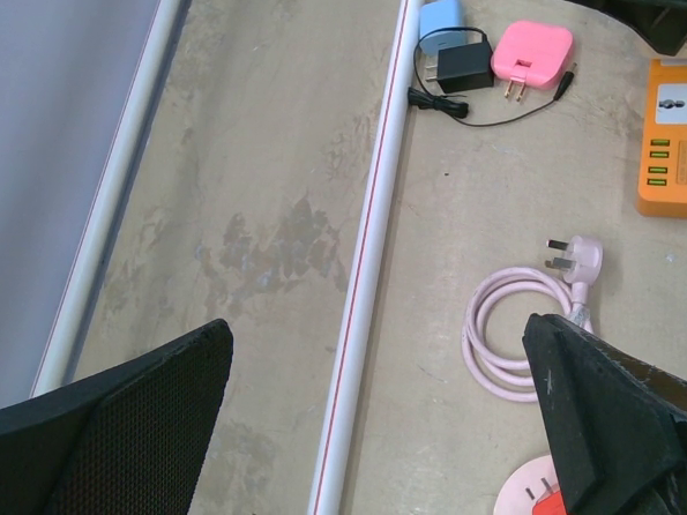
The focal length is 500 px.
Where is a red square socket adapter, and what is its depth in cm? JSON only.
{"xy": [534, 47], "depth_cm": 44.1}
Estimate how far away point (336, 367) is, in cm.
41.5
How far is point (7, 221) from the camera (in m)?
0.538
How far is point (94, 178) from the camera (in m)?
0.616
